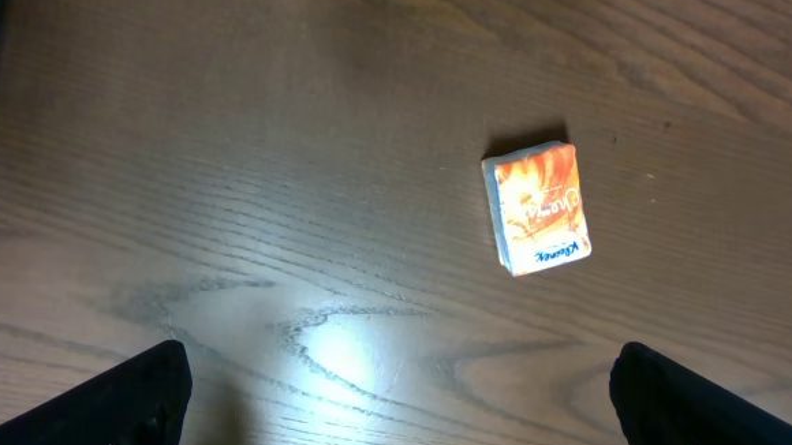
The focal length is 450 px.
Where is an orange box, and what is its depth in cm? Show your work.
Location: (530, 176)
Endpoints: (526, 149), (549, 266)
Span in pixels = sqrt((549 - 526)**2 + (266 - 149)**2) = 119 px
True span ~ 7.4 cm
Depth = focal length * true span / span in pixels = 450 * 7.4 / 119 = 28.0 cm
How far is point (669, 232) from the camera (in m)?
0.311
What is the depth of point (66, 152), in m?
0.254
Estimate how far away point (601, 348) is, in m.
0.326
